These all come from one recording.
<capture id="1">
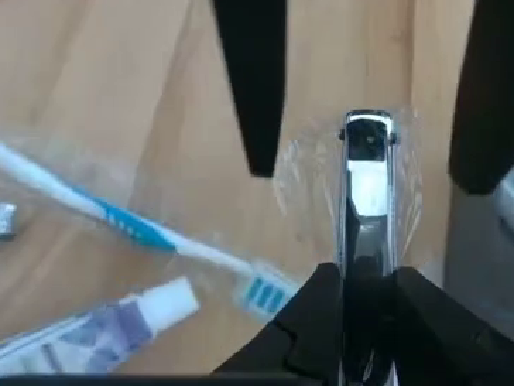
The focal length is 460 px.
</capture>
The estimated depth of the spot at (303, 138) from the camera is 0.248 m.
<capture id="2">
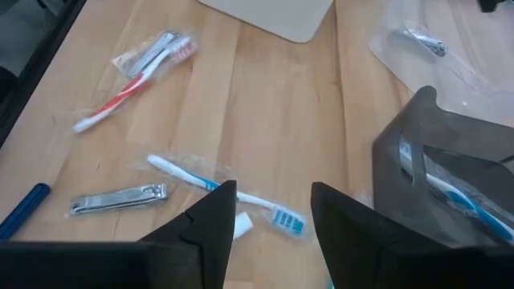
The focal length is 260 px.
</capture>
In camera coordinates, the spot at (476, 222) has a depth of 0.265 m.
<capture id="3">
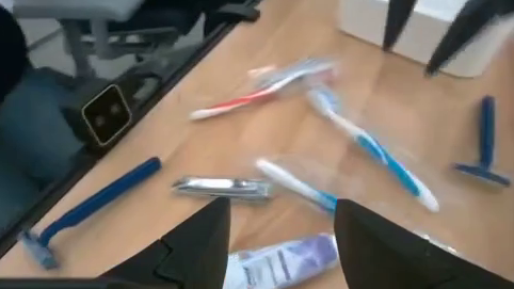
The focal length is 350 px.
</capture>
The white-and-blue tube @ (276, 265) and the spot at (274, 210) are 0.050 m apart.
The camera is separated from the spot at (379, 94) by 0.352 m.
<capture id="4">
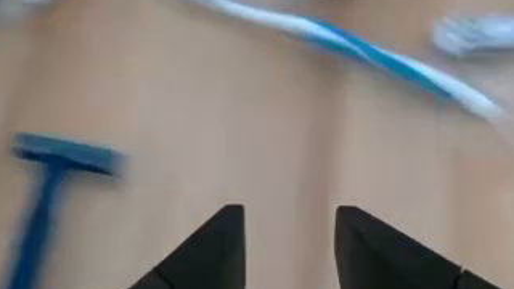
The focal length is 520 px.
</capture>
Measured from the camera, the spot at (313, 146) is 0.216 m away.
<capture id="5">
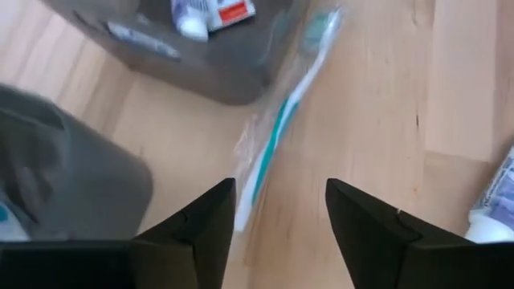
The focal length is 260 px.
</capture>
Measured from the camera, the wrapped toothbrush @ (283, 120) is 0.169 m away.
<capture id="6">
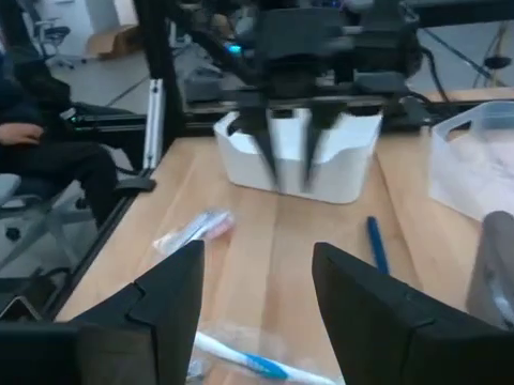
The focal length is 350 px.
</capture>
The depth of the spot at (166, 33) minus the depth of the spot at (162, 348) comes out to 0.461 m.
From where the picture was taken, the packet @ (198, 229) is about 0.390 m away.
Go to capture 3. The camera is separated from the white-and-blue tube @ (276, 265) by 0.222 m.
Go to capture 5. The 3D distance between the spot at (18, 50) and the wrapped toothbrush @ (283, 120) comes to 0.209 m.
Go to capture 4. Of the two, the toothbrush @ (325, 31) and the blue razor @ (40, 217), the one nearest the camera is the blue razor.
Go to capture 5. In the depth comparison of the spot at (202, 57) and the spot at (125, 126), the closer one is the spot at (202, 57).
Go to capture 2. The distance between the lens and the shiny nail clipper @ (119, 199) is 0.223 m.
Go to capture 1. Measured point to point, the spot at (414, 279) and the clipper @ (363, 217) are 0.017 m apart.
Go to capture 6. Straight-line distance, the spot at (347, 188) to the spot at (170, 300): 0.367 m.
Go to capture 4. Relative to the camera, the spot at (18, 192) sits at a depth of 0.198 m.
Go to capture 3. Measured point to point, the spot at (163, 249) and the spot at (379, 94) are 0.324 m apart.
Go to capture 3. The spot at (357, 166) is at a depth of 0.290 m.
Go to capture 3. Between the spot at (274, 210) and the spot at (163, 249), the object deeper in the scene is the spot at (274, 210).
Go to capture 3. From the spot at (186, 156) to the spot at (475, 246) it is 0.232 m.
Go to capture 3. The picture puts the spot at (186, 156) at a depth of 0.306 m.
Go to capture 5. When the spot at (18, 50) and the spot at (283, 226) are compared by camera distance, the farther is the spot at (18, 50).
